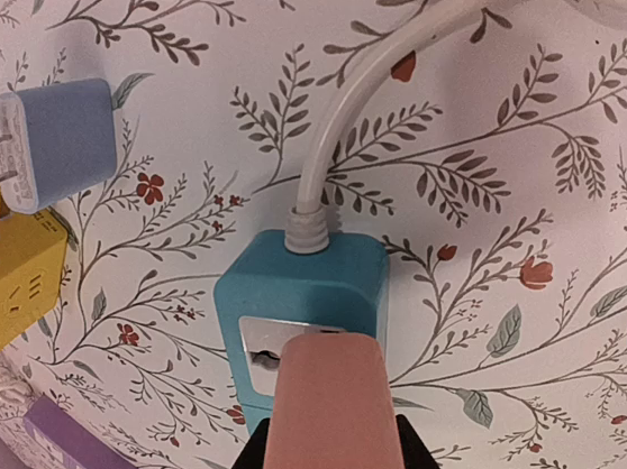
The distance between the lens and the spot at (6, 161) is 10 cm.
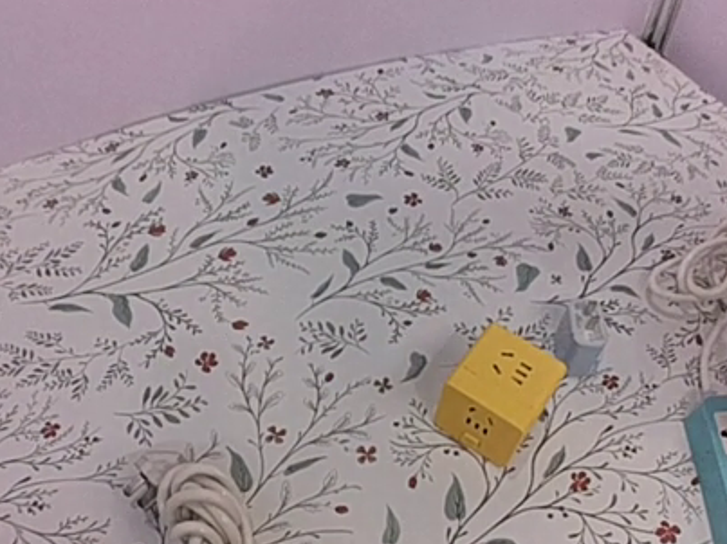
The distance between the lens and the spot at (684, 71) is 83 cm.
